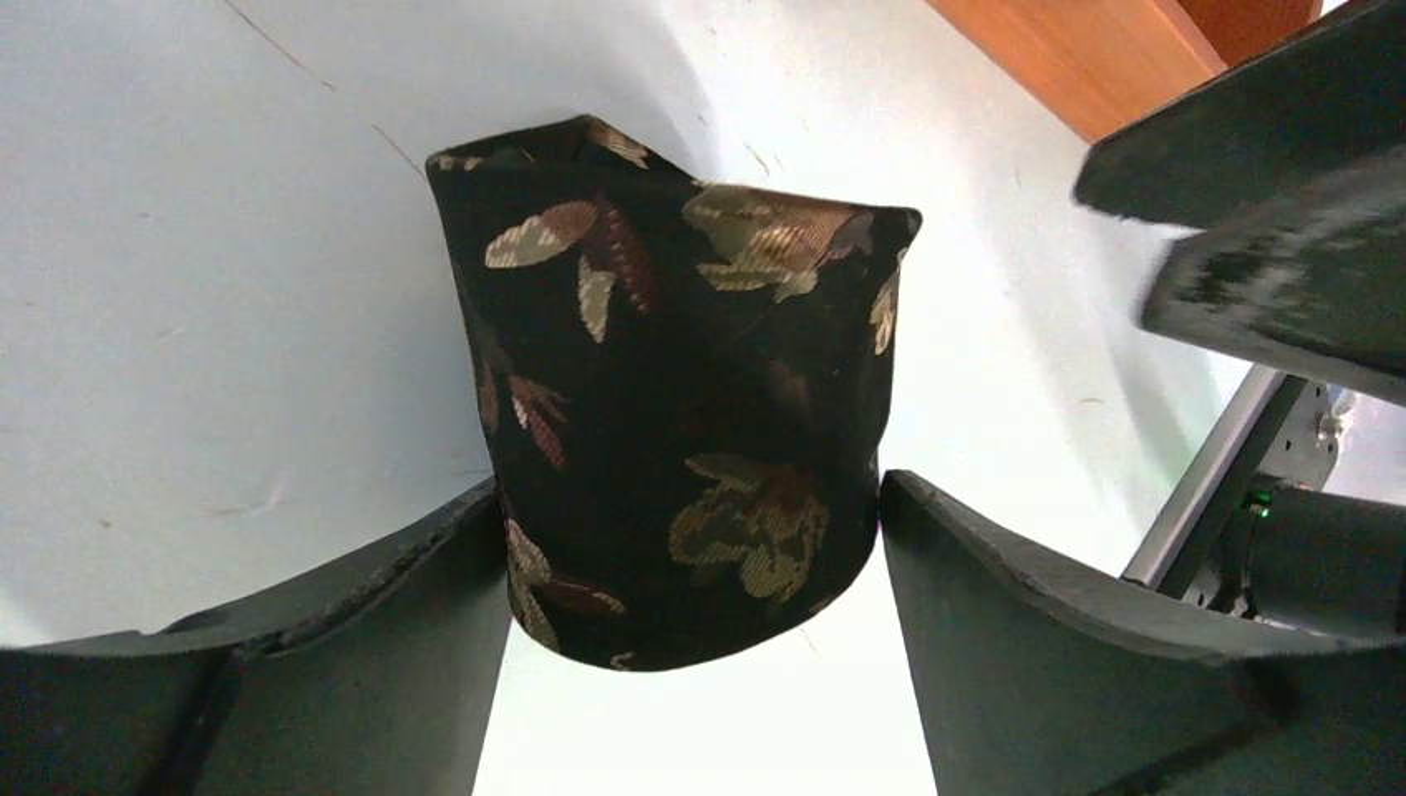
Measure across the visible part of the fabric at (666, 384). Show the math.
Actual span ≈ 6.6 cm
Endpoints: (481, 421), (892, 341)
Apparent span = √((892 - 481)² + (421 - 341)²) = 419 px
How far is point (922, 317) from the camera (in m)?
0.216
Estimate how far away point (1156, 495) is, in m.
0.304
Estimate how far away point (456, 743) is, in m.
0.108
